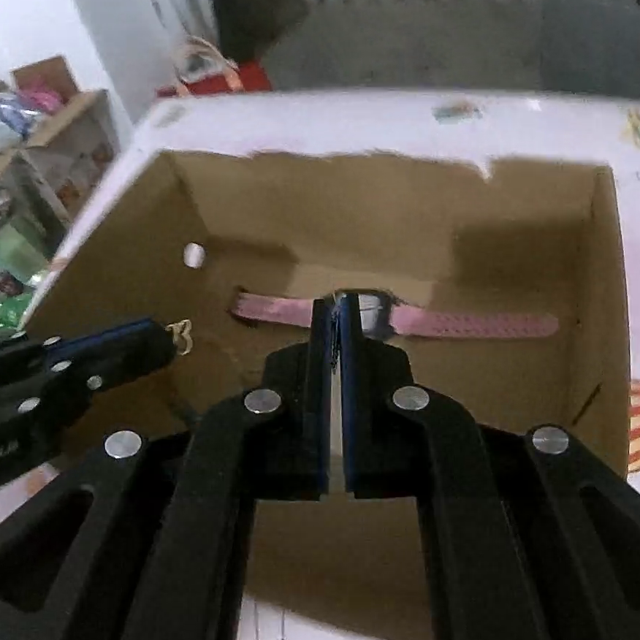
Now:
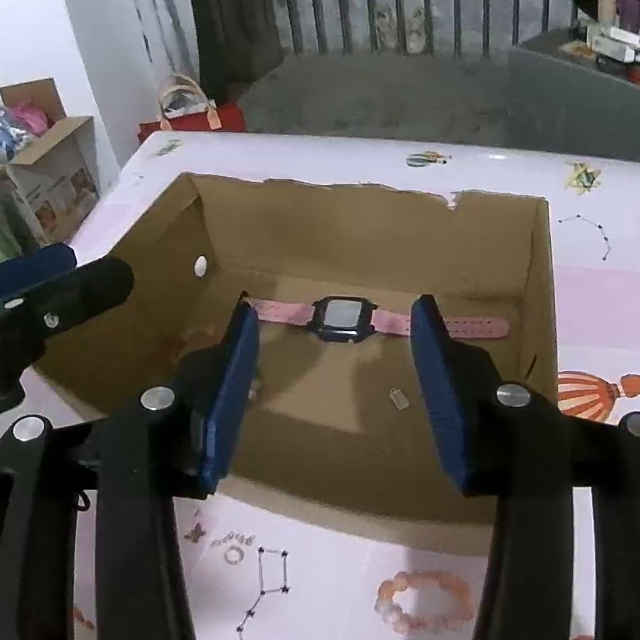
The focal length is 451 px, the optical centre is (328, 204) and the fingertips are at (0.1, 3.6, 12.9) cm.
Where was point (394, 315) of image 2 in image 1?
[421, 312]
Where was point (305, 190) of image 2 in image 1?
[302, 163]
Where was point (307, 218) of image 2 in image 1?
[310, 195]
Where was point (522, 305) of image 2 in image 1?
[577, 294]
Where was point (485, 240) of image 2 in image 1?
[530, 215]
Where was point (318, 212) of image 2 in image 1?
[322, 188]
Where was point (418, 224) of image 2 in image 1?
[446, 198]
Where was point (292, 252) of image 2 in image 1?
[298, 235]
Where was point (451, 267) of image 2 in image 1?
[489, 249]
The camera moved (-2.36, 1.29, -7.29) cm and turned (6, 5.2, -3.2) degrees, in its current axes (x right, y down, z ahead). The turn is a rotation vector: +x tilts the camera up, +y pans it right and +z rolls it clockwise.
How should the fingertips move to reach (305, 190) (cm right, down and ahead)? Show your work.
Match in image 1: (302, 163)
Lens distortion: small
Without the rotation = (302, 163) rotated by (-6, -5.2, 3.2) degrees = (262, 208)
Parallax in x = 262 - 305 = -43 px
Pixels from centre = 262 - 328 = -66 px
Depth = (focal length × move right - pixels from centre × move ahead) / parallax = (451 × (-2.36) - (-66) × (-7.29)) / (-43) = (-1064.36 - 481.14) / (-43) = -1545.5 / (-43) = 35.9 cm
Right of the camera = (x - centre x) × depth / focal length = (305 - 328) × 35.9 / 451 = -1.8 cm
Down from the camera = (y - centre y) × depth / focal length = (190 - 204) × 35.9 / 451 = -1.1 cm
Offset = (right, down, depth) - fingertips = (-1.8, -1.1, 35.9) - (0.1, 3.6, 12.9) = (-1.9, -4.7, 23.0) cm
If I closed now, would that point be between the fingertips? no
